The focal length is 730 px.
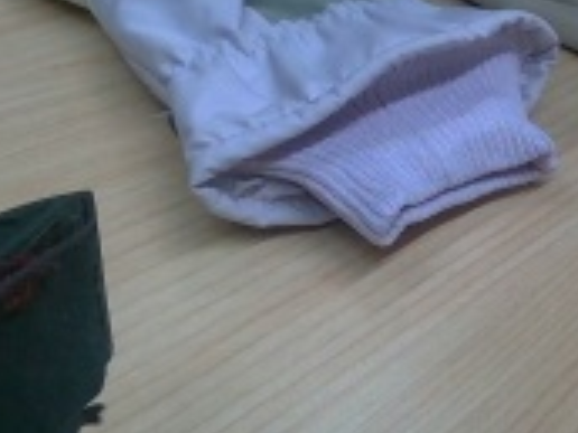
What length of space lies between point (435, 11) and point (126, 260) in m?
0.12

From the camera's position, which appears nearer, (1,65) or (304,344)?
(304,344)

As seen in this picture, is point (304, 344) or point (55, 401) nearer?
point (55, 401)

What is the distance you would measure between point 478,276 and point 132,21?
0.14 metres

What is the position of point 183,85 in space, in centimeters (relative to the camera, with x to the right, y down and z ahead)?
(-2.8, -3.6, 20.6)

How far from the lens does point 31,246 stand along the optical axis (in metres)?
0.08

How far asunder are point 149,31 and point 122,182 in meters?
0.05

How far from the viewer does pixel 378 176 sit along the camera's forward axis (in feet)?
0.61

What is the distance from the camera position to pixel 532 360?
0.16m

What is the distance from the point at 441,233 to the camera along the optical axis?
0.19m

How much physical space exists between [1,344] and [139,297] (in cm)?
10.8

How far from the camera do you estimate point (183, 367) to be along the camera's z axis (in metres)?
0.16

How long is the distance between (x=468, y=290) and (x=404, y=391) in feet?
0.12

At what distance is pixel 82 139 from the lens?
236 millimetres

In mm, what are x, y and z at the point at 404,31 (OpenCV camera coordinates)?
(32, -51, 199)

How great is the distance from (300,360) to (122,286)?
0.05 m

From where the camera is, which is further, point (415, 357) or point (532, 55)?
point (532, 55)

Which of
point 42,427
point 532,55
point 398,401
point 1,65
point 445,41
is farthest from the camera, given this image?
point 1,65

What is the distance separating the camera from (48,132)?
241 millimetres

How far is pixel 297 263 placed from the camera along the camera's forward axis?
18.8 cm

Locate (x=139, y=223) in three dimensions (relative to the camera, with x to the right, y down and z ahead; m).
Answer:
(-0.039, 0.002, 0.203)

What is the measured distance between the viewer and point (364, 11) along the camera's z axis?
22.6 centimetres

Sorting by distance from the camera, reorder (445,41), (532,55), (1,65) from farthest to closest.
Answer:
(1,65)
(532,55)
(445,41)
